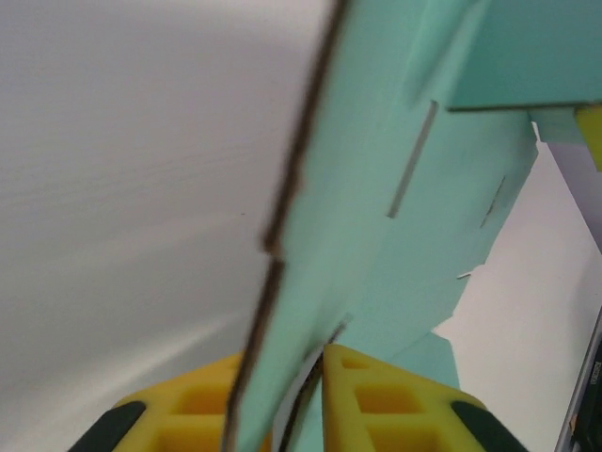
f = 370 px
Q: closest to cam between point (92,252) and point (147,70)?
[a] point (92,252)
[b] point (147,70)
A: [a] point (92,252)
Q: Can you tell me which is farther away, point (134,18) or point (460,372)?
[a] point (460,372)
[b] point (134,18)
A: [a] point (460,372)
Q: What's the distance between point (92,252) and point (509,399)?
[a] 219.9 cm
[b] 33.8 cm
[c] 117.8 cm
[d] 63.1 cm
A: [b] 33.8 cm
Q: Let me know the depth of point (509,399).
[a] 46.4 cm
[b] 31.1 cm
A: [b] 31.1 cm
Q: Which is farther out, point (311,25) or point (534,220)?
[a] point (311,25)
[b] point (534,220)
A: [b] point (534,220)
